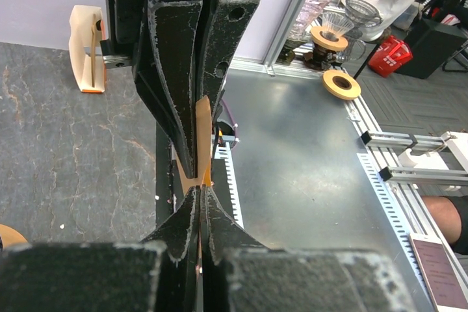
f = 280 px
fingertip distance (the filter @ (203, 139)) (inches) ... 1.4
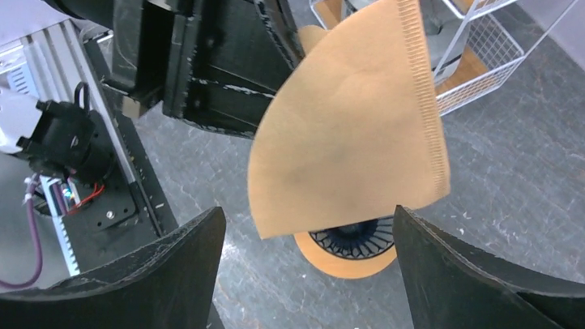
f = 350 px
fingertip distance (the coffee filter) (inches) ... 1.9
